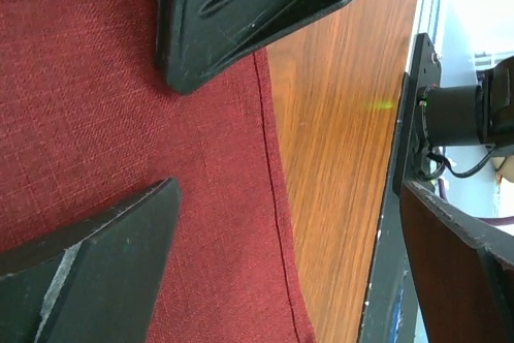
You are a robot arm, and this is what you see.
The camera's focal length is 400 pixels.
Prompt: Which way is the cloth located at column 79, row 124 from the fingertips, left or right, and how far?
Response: 0.072 meters left.

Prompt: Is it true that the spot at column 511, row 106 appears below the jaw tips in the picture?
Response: No.

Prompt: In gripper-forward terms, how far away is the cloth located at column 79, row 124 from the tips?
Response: 0.013 meters.

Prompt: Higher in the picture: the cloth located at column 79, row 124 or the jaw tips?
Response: The cloth located at column 79, row 124.

